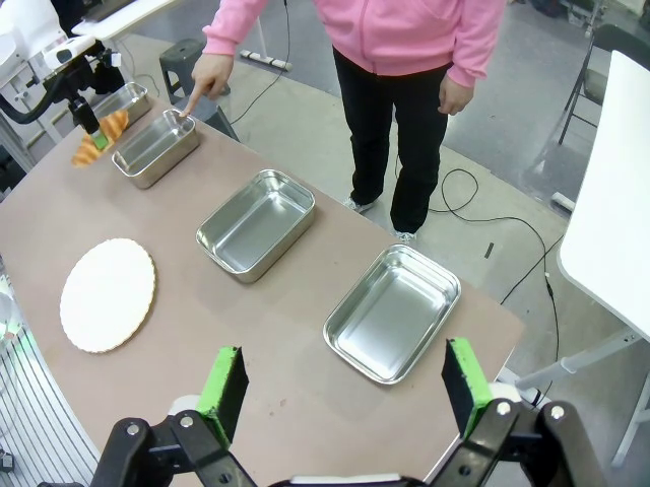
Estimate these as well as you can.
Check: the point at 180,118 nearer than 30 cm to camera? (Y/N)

N

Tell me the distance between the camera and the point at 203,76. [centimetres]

68

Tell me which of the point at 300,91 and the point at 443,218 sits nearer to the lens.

point at 443,218

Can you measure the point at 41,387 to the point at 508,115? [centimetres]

257

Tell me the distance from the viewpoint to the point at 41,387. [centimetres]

65

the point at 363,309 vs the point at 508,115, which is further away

point at 508,115

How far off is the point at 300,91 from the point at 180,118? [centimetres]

172

